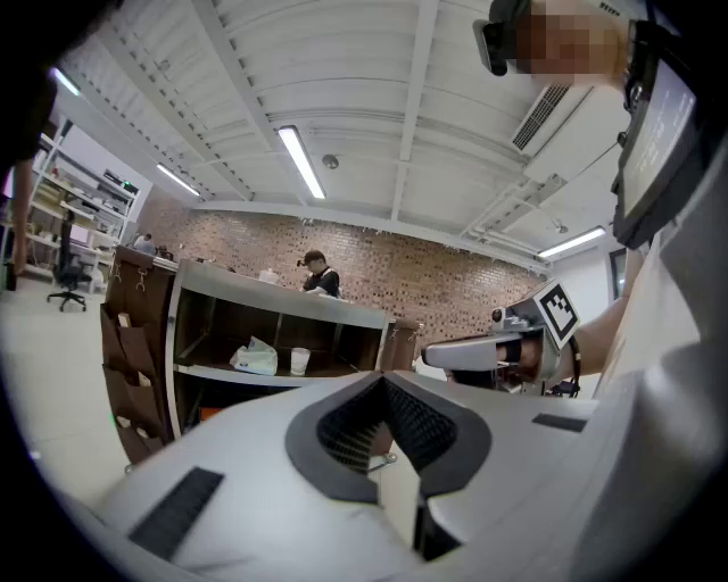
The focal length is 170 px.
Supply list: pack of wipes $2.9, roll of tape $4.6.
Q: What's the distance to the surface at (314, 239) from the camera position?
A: ~275 cm
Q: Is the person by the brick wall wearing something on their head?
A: Yes, that person is wearing a dark cap.
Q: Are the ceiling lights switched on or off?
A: The ceiling lights are switched on.
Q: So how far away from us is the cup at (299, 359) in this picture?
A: ~56 cm
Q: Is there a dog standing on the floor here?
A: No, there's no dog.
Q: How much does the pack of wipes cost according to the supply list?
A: $2.9
